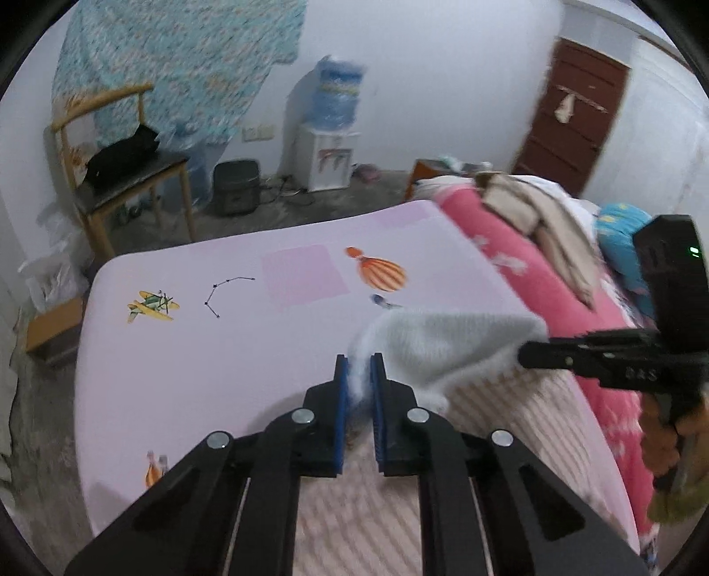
Q1. How far is the bed at column 177, row 355 from where the picture was taken (cm)? Roughly is fine.
A1. 23 cm or so.

Q2. Compare the depth of the point at column 352, row 398 and the sweater at column 399, row 510. Which is farther?
A2. The farther one is the sweater at column 399, row 510.

Q3. Camera distance of the point at column 176, row 344 (cm)? Roughly is fine.
A3. That's 23 cm.

Q4. Tell me by how much the point at column 494, row 296 is farther from the camera than the point at column 547, row 381. I need it in cm. Roughly is fine.
A4. Looks like 11 cm.

Q5. Depth-wise, which is further back, the point at column 295, row 263 or the point at column 556, row 135?
A5. The point at column 556, row 135 is further.

Q6. What distance is there between the bed at column 177, row 355 and the sweater at column 399, row 510 (cm)? Roughly is fine.
A6. Roughly 24 cm.

